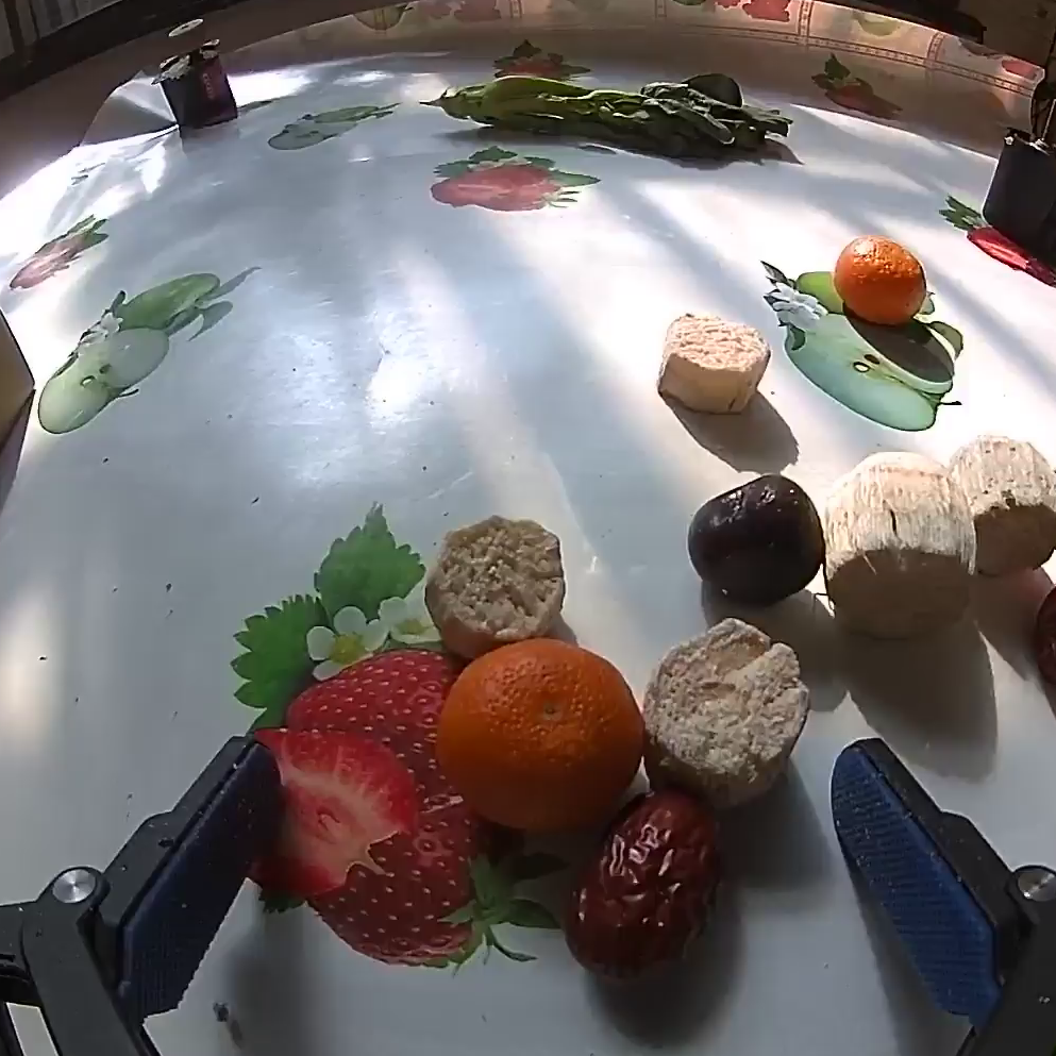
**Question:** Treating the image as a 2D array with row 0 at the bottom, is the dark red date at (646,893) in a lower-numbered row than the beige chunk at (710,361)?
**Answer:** yes

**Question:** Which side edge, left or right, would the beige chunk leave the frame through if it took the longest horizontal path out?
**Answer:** left

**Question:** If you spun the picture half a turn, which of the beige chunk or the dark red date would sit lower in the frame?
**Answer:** the beige chunk

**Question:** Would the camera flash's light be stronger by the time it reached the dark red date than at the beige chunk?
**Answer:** yes

